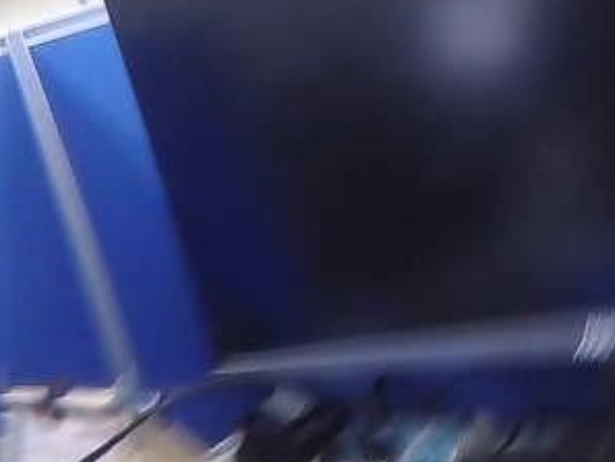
Which lies at the greater depth: the spot at pixel <332, 243> or the spot at pixel <371, 421>?
the spot at pixel <371, 421>

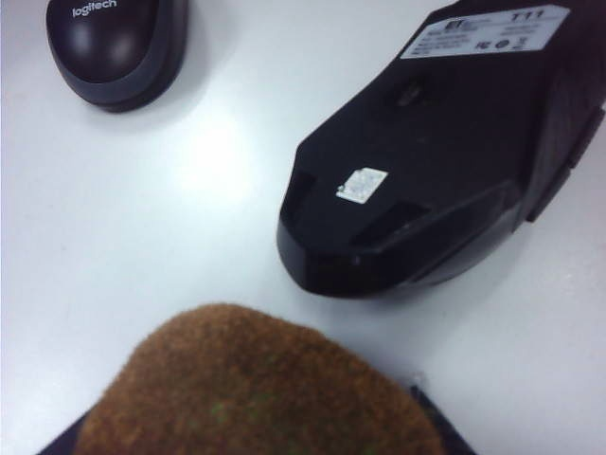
Which lies at the greater depth: the spot at pixel <60, 121> or the spot at pixel <136, 258>?
the spot at pixel <60, 121>

